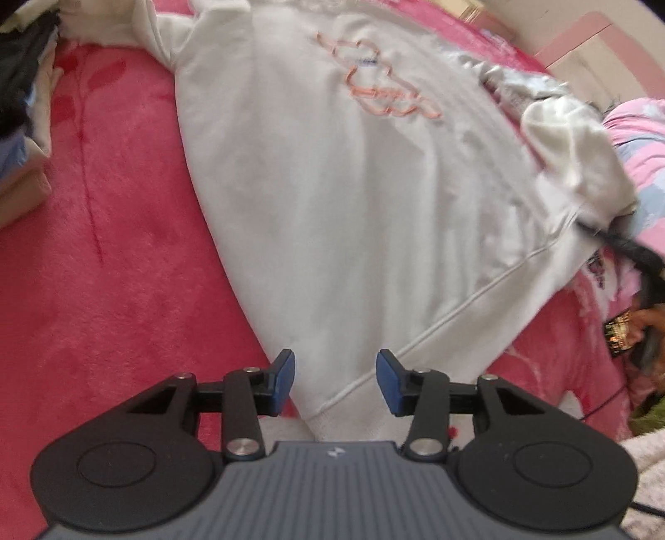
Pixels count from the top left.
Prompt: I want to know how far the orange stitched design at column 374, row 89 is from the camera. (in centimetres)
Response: approximately 30.0 cm

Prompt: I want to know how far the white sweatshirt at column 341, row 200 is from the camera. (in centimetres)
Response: approximately 22.3 cm

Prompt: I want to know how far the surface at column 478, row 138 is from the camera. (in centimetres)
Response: approximately 35.0 cm

